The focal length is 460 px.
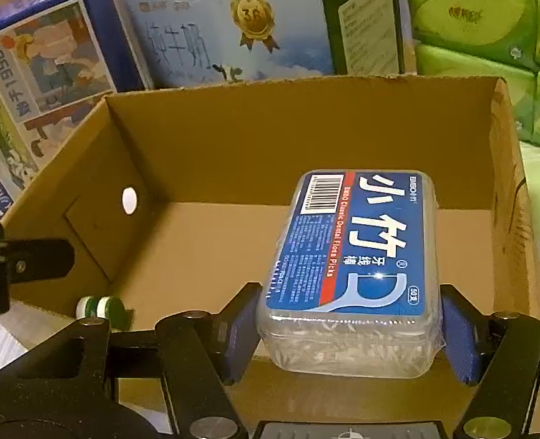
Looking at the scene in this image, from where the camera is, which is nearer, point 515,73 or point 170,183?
point 515,73

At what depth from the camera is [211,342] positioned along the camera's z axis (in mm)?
101

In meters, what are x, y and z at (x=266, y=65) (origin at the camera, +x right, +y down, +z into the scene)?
(-0.005, -0.128, 0.380)

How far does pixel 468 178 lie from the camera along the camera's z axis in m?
0.333

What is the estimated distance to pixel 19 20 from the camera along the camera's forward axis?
1.170 feet

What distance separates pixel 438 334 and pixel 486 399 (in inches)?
2.11

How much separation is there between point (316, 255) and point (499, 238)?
206mm

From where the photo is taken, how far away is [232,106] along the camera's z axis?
13.80 inches

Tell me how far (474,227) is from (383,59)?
17.0 cm

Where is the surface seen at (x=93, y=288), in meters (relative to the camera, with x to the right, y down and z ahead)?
(-0.154, 0.061, 0.383)

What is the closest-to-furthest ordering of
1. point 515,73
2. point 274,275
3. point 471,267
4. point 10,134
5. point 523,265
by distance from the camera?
point 274,275 < point 523,265 < point 471,267 < point 515,73 < point 10,134

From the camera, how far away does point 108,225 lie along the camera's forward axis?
402mm

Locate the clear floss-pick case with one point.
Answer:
[351,269]

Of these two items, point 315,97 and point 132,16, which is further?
point 132,16

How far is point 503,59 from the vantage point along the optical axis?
356 millimetres

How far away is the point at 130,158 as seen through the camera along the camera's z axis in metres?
0.426

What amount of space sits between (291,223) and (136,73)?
1.252 feet

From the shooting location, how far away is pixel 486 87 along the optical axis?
0.274 meters

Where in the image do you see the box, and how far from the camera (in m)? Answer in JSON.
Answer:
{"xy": [301, 107], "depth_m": 0.332}
